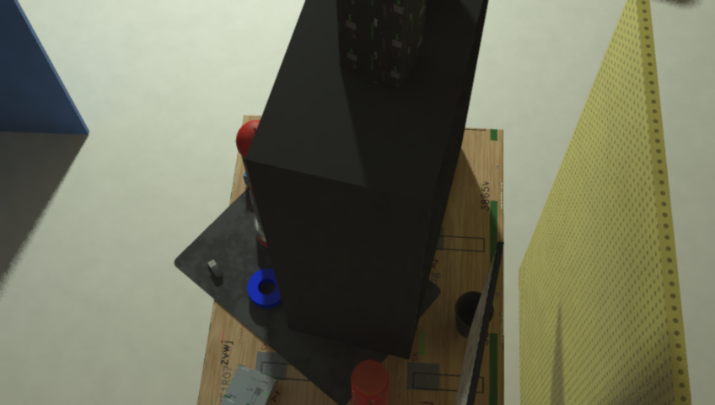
Depth to the jar near (369, 383), please. [m]
Answer:
I'd estimate 1.32 meters.
Distance of point (79, 230) from the lens? [m]
Answer:
I'd estimate 2.42 meters.
How much farther off is point (448, 184) than point (364, 403)? [m]
Answer:
0.27 meters, approximately.
Looking at this photo, is point (352, 400) or point (522, 295) farther from where the picture was taken?
Answer:
point (522, 295)
the depth at point (69, 386)? [m]
Answer:
That's 2.22 meters.
